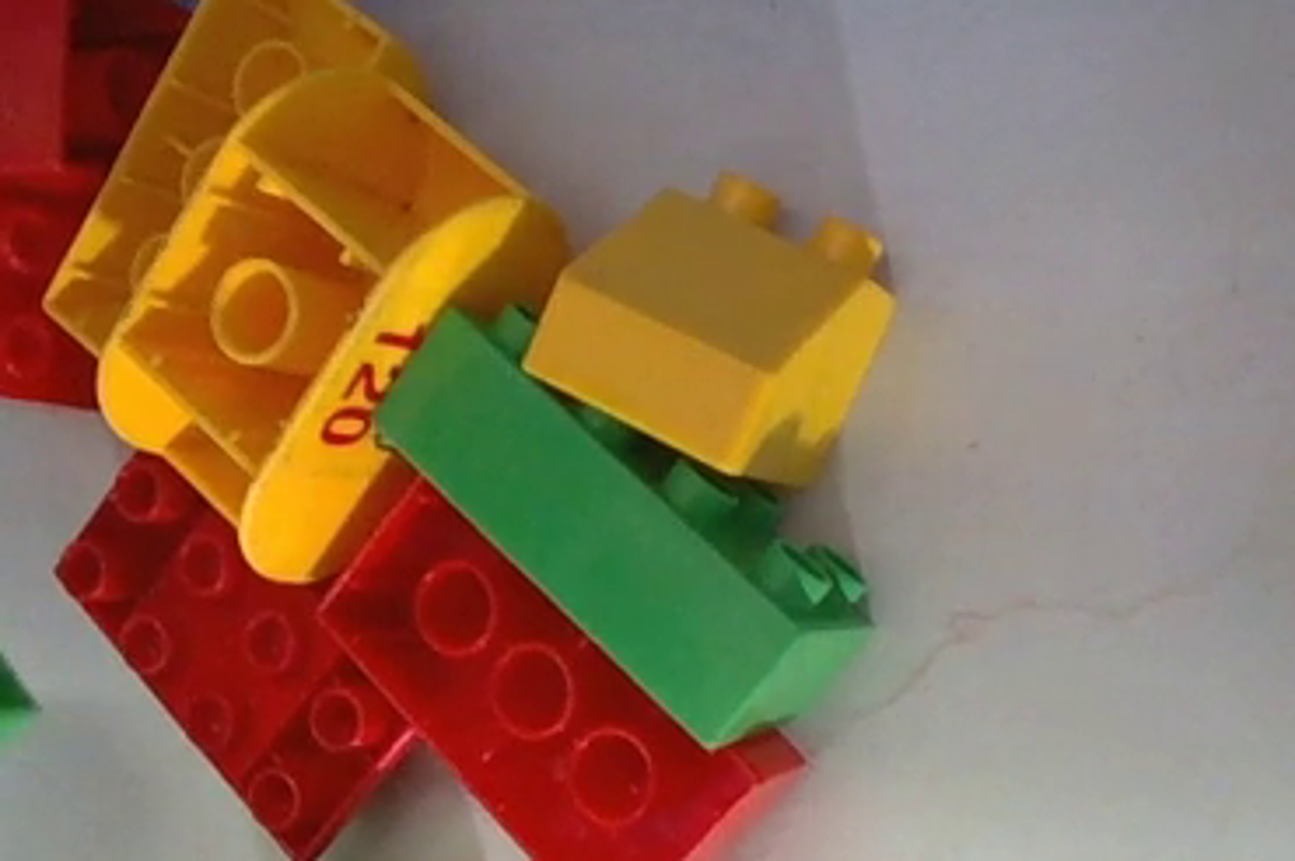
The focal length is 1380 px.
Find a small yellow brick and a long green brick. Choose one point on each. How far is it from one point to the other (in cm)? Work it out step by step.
Small yellow brick: pixel (715, 327), depth ≈ 16.5 cm
Long green brick: pixel (617, 533), depth ≈ 16.8 cm
Gap in the image plane ≈ 2.7 cm
Depth gap = 16.8 - 16.5 = 0.3 cm
Total distance = sqrt(gap in the image plane^2 + depth gap^2) = sqrt(2.7^2 + 0.3^2) = 2.7 cm
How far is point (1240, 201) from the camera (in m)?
0.174
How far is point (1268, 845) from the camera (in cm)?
17.5
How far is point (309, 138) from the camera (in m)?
0.179
